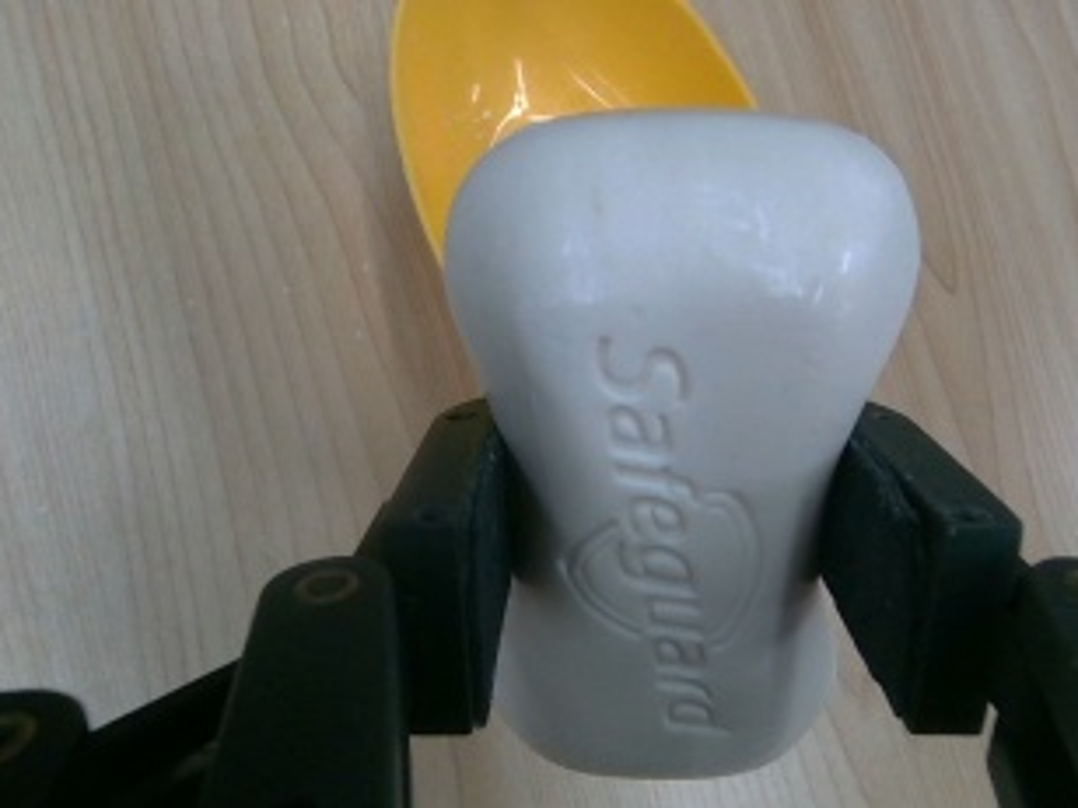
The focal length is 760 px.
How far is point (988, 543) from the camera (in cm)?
7.0
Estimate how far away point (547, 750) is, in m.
0.101
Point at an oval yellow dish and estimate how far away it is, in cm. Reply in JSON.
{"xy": [505, 64], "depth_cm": 19.8}
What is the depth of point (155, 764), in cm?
6.3
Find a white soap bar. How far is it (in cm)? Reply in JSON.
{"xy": [684, 243], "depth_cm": 7.3}
